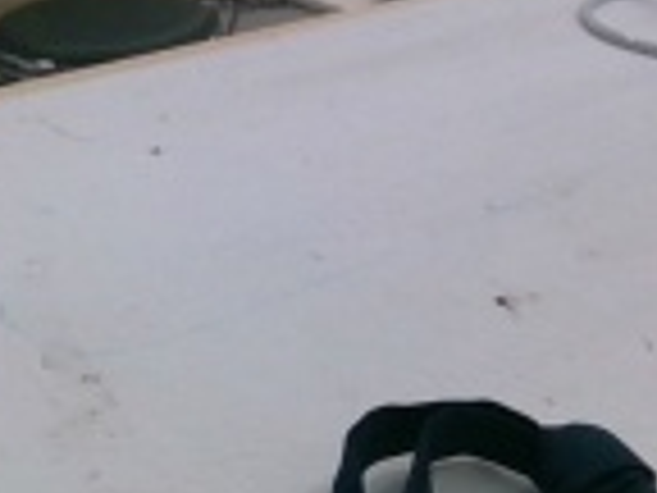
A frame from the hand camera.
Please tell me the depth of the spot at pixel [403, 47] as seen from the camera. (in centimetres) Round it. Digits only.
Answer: 48
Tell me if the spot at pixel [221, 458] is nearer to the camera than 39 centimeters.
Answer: yes
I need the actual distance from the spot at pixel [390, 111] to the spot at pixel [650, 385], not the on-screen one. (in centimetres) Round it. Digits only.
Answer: 19
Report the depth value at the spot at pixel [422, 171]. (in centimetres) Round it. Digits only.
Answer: 36
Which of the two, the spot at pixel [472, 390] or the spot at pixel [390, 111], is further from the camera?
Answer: spot at pixel [390, 111]
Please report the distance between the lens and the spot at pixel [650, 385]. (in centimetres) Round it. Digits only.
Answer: 25
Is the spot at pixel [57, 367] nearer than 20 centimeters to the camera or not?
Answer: no
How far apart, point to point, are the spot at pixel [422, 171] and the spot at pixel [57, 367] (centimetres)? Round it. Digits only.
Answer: 16
